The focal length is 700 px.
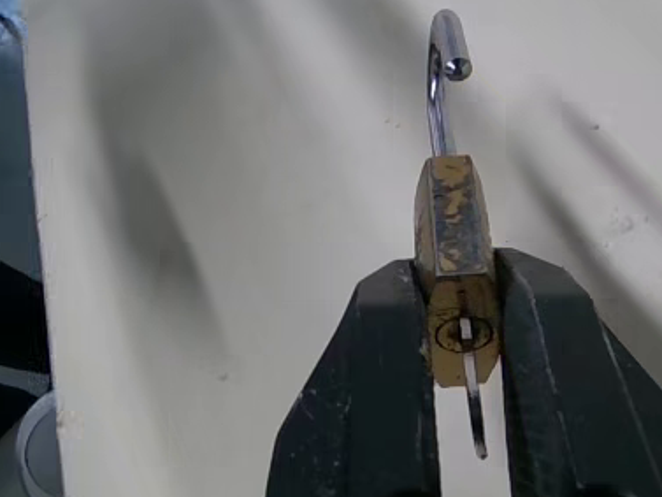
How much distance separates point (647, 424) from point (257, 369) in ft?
0.301

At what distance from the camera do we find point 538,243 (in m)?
0.121

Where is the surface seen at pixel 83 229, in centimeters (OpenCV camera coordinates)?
(-6.5, -0.5, 18.7)

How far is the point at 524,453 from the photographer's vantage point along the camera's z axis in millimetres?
69

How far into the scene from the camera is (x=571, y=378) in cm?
6.7

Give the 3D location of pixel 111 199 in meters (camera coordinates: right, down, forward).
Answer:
(-0.058, -0.013, 0.189)

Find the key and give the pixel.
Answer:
(476, 425)

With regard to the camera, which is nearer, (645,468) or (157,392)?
(645,468)

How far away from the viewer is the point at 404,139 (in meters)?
0.144

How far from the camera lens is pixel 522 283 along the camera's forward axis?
0.275 ft

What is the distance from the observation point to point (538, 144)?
126mm

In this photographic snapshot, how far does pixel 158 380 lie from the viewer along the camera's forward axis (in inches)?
6.15

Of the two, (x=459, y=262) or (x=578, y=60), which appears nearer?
(x=459, y=262)

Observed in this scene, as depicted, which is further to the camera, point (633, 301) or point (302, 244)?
point (302, 244)

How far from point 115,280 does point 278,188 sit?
0.049 metres

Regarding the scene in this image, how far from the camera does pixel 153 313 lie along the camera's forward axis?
0.165 meters

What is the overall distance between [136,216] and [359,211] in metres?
0.067

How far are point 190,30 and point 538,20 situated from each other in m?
0.110
